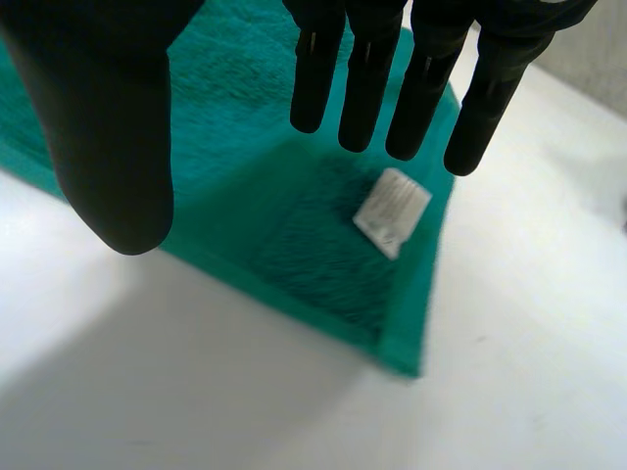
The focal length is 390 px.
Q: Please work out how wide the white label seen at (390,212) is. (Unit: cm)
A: About 2.3cm.
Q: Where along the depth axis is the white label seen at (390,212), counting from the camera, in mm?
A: About 167mm.
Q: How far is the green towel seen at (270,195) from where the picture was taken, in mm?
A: About 161mm.
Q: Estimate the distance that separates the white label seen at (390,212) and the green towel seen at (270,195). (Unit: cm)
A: About 5.2cm.
